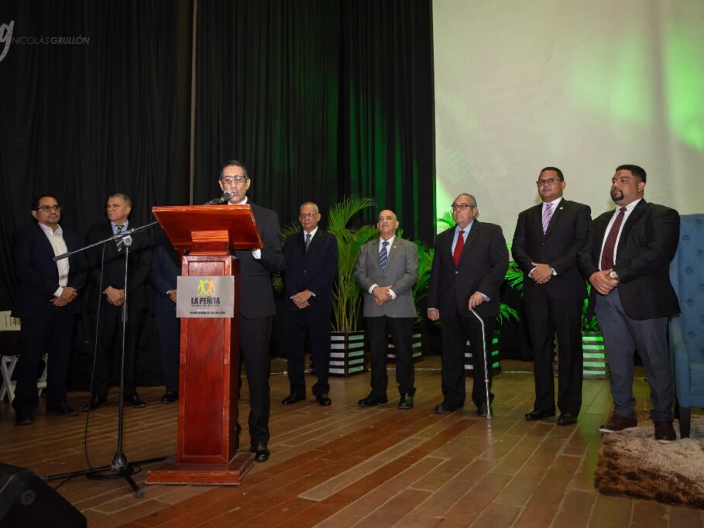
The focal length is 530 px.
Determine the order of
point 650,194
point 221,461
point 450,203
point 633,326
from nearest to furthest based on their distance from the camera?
point 221,461 < point 633,326 < point 650,194 < point 450,203

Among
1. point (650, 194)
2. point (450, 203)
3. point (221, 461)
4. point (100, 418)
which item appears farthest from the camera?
point (450, 203)

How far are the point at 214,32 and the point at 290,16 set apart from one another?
1734 millimetres

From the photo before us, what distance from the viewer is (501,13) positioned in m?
6.91

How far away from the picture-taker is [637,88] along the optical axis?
5.95 m

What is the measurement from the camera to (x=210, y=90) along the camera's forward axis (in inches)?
257

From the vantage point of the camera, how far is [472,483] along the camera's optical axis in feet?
7.81

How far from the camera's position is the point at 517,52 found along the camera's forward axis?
6757 mm

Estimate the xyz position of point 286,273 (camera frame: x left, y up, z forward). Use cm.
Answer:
(59, -9, 481)

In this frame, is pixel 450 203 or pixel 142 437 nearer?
pixel 142 437

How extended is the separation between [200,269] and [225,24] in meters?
5.41

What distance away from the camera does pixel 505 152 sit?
6.75m

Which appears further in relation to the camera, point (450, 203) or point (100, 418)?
point (450, 203)

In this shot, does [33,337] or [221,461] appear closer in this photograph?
[221,461]

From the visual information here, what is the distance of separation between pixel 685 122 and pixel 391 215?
361 centimetres

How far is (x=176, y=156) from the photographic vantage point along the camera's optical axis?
20.5 feet

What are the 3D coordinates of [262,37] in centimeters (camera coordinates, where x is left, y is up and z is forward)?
(124, 314, 738)

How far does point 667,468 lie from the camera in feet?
8.26

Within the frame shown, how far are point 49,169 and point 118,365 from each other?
6.55 ft

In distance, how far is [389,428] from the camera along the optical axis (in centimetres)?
349

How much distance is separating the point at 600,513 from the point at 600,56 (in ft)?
18.7

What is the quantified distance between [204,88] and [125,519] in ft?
18.1

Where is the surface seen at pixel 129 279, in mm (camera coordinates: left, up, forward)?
(1885, -128, 4524)
